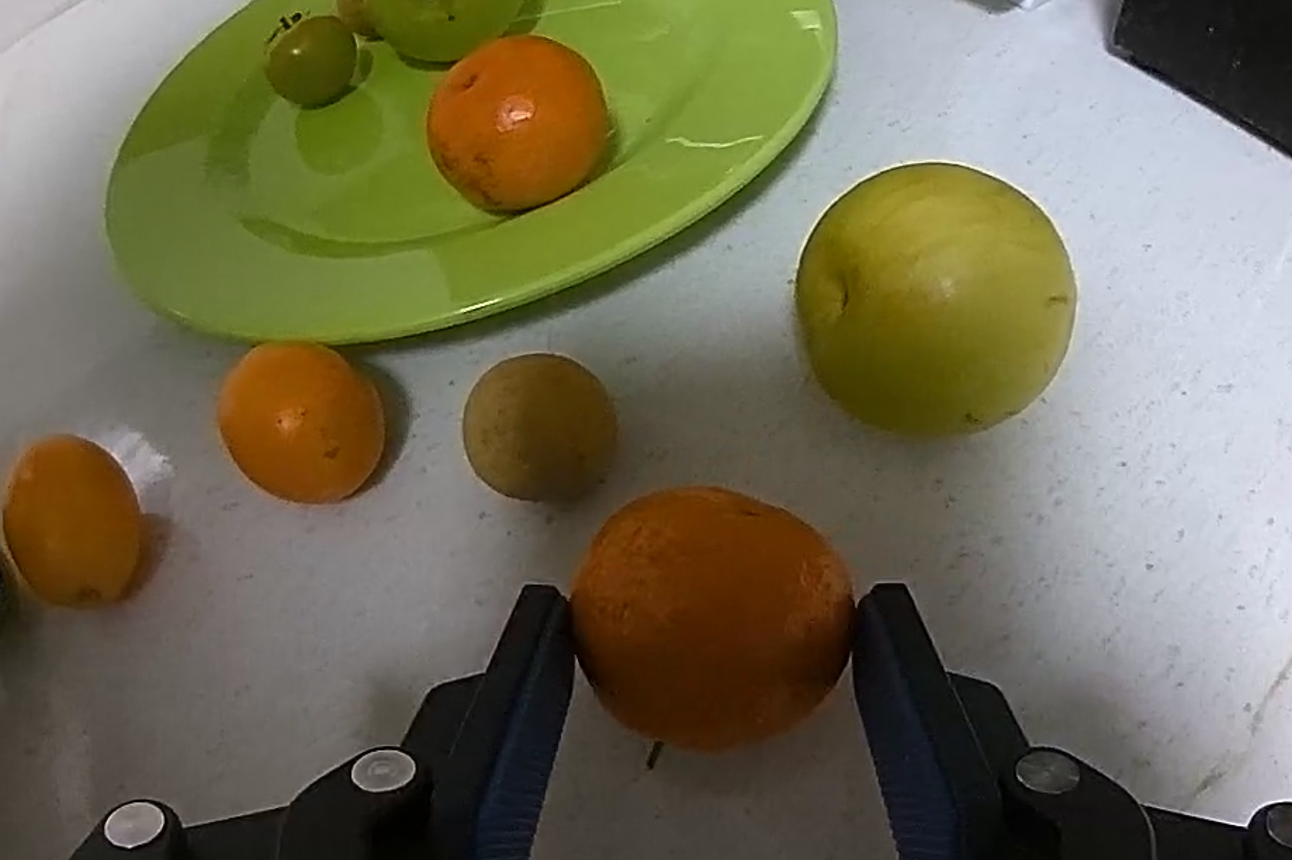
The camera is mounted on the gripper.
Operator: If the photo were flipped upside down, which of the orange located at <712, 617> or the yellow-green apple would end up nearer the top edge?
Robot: the orange
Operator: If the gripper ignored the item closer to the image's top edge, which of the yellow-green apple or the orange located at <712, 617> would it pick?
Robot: the orange
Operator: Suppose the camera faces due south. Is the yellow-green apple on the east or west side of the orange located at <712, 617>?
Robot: west
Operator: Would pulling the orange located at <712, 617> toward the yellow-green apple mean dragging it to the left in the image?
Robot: no
